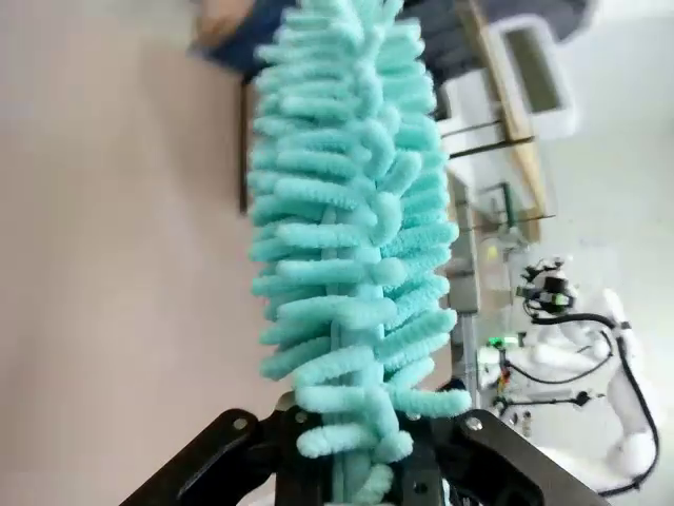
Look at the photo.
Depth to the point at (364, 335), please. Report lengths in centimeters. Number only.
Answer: 10.6
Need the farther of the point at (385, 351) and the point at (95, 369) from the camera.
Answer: point at (95, 369)
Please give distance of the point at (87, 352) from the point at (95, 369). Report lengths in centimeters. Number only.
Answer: 1.8
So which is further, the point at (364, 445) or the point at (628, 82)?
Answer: point at (628, 82)
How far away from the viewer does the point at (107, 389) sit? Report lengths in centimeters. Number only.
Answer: 30.4
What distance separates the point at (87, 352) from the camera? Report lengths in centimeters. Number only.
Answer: 29.4
